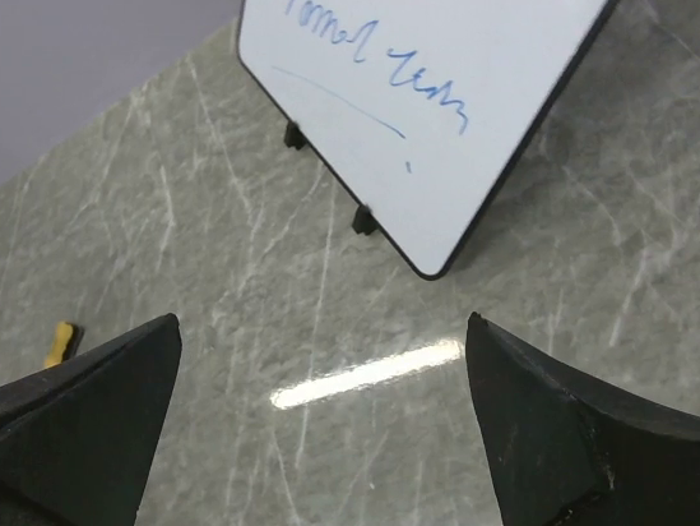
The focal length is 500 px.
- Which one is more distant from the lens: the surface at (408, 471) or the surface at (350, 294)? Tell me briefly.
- The surface at (350, 294) sits farther back.
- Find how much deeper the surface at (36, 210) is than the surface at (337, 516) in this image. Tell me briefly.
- by 367 mm
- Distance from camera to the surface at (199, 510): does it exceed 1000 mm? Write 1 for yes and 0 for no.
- 0
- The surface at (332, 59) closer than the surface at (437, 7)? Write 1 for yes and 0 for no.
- 0
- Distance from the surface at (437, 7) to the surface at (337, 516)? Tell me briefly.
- It's about 446 mm.
